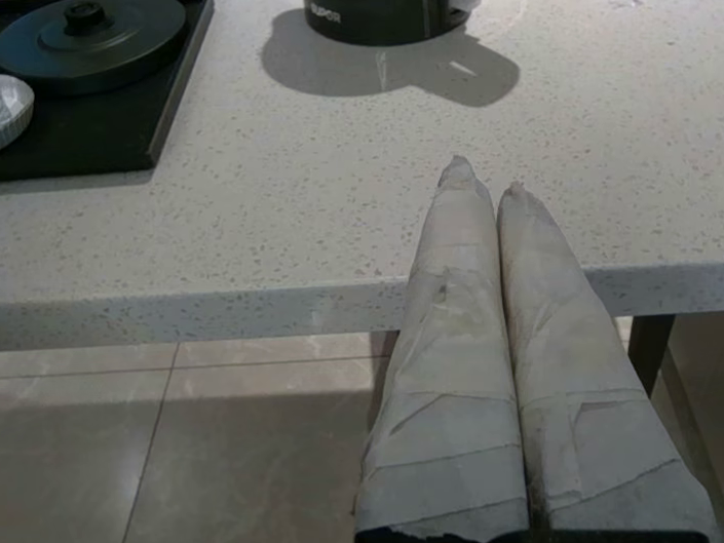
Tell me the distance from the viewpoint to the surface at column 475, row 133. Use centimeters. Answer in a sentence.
The camera is separated from the surface at column 475, row 133 by 37.9 cm.
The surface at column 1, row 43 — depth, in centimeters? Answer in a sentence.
Seen from the camera, the surface at column 1, row 43 lies at a depth of 48.4 cm.
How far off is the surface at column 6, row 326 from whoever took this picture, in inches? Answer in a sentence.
Along the camera's viewing axis, the surface at column 6, row 326 is 13.4 in out.
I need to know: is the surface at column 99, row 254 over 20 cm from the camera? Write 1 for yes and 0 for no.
1
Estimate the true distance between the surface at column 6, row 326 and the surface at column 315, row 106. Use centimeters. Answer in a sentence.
The surface at column 6, row 326 and the surface at column 315, row 106 sit about 20.9 cm from each other.
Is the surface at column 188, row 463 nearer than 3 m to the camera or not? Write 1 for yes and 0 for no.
1
